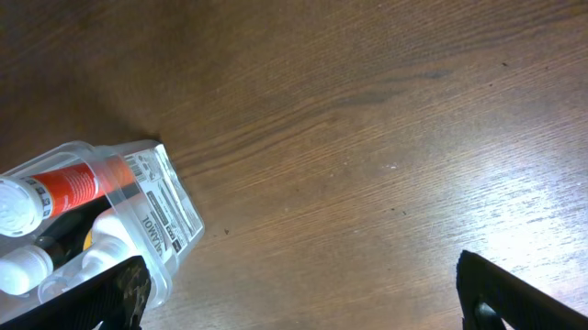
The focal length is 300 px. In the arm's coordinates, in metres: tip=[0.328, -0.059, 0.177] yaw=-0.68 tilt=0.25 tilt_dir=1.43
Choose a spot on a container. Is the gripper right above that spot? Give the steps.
Container: pixel (140, 156)
Where the gripper would land: (318, 157)
Offset right in the image ≈ -0.149 m
Offset up in the image ≈ 0.005 m
Image right, in the arm's axes = (cos(yaw), sin(yaw)) = (cos(-0.68), sin(-0.68)) = (0.778, -0.629)
Image up, in the arm's axes = (-sin(yaw), cos(yaw)) = (0.629, 0.778)
Move = offset right · image right + offset up · image up = -0.149 · (0.778, -0.629) + 0.005 · (0.629, 0.778) = (-0.113, 0.098) m
New position = tip + move = (0.328, -0.059) + (-0.113, 0.098) = (0.215, 0.039) m
Length of the move = √((-0.113)² + 0.098²) = 0.150 m
Lined up (within 0.02 m)? 0.150 ≥ 0.02, so no
